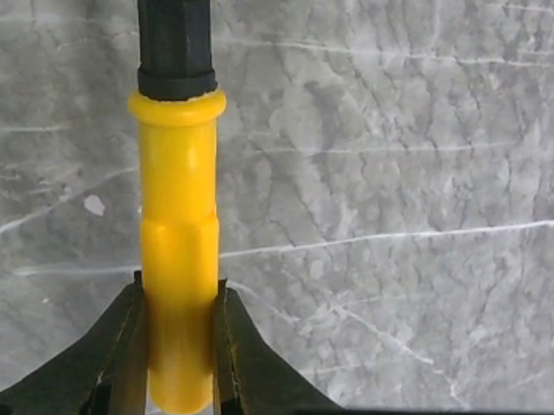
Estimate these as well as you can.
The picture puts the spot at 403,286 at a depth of 0.279 m.
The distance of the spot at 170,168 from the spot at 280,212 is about 0.106 m.
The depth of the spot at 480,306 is 0.318 m.
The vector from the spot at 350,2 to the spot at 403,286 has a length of 0.137 m.
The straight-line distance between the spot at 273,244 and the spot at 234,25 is 0.085 m.
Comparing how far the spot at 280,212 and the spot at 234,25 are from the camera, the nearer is the spot at 234,25.
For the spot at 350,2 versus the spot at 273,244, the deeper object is the spot at 273,244.
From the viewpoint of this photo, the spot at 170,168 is 0.117 m away.
